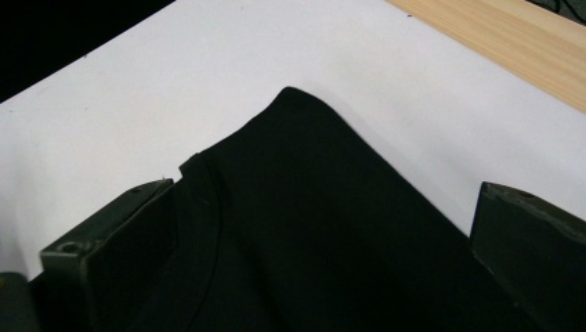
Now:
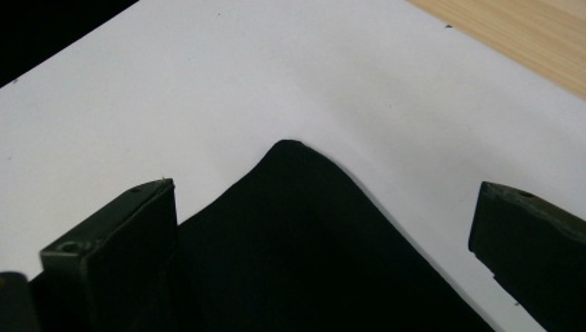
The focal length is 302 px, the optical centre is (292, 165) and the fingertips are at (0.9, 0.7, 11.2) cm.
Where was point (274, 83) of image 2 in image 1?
[282, 53]
